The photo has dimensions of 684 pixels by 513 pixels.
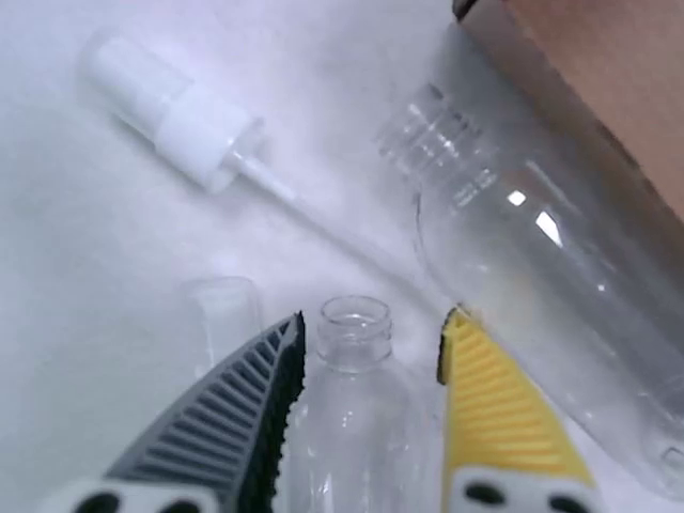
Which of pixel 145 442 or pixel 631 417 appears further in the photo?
pixel 631 417

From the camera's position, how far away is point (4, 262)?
15.8cm

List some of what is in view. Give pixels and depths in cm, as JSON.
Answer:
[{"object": "small uncapped bottle", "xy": [353, 397], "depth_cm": 14.3}, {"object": "larger bottle", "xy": [534, 246], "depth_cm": 13.9}]

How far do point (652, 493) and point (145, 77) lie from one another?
20.2 centimetres

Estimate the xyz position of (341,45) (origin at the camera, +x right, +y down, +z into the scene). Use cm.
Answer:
(0.0, -5.7, 12.8)

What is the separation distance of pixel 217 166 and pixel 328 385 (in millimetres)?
70

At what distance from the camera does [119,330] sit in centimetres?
16.2

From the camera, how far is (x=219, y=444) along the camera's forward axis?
90 millimetres

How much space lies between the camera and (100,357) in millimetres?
165

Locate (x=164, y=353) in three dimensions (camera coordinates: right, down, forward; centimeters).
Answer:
(-6.0, 3.2, 16.2)

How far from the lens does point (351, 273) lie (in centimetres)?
14.7

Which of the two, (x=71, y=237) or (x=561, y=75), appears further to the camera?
(x=71, y=237)

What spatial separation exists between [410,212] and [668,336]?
3.33 inches

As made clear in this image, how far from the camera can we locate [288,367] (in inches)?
4.63

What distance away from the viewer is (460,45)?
4.94 inches

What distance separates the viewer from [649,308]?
0.141m

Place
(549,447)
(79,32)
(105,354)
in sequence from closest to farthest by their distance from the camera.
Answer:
(549,447) → (79,32) → (105,354)

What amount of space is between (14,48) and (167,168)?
5.4 cm
